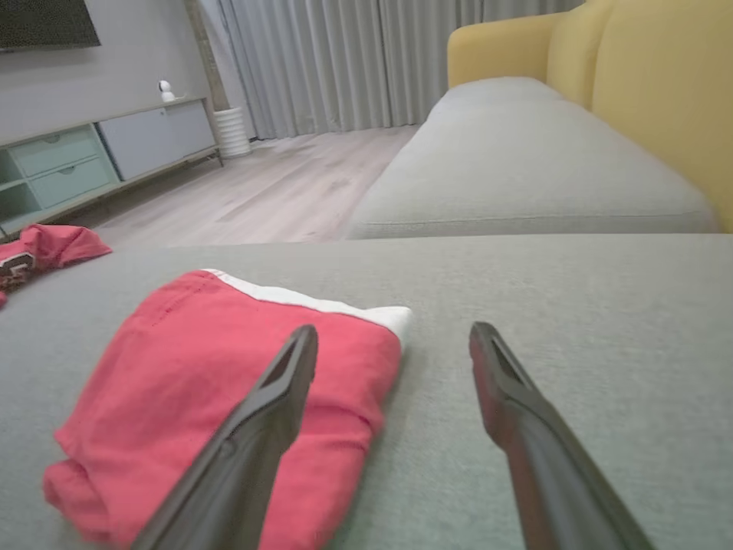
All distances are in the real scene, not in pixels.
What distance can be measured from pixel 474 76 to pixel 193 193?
6.435 feet

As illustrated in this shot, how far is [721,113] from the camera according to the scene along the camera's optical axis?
0.533m

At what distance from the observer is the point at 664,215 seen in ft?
1.599

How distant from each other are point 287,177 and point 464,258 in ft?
7.446

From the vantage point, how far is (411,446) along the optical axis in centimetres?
18.2

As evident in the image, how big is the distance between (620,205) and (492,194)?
175 millimetres

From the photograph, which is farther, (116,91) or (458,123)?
(116,91)

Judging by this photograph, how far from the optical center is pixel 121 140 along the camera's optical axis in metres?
2.242

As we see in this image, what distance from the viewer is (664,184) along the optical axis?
536mm

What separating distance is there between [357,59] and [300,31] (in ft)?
1.859

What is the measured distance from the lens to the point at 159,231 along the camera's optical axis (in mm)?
1900

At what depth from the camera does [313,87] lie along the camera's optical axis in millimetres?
3753

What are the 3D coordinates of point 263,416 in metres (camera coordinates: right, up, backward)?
(-0.021, -0.029, -0.076)

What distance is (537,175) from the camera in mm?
600

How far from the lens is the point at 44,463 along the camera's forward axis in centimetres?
21.8

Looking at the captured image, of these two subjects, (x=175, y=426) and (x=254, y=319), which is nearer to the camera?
(x=175, y=426)

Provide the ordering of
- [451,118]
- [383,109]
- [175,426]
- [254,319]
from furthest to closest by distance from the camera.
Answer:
[383,109] → [451,118] → [254,319] → [175,426]

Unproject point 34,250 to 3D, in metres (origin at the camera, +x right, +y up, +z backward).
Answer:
(-0.436, 0.032, -0.511)

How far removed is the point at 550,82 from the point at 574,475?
251.0cm

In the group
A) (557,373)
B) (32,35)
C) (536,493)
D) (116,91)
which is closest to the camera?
(536,493)

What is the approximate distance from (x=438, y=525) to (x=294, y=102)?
4199mm

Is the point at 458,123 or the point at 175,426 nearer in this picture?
the point at 175,426

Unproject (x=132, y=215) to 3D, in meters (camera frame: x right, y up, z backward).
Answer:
(-1.325, 0.331, -2.229)
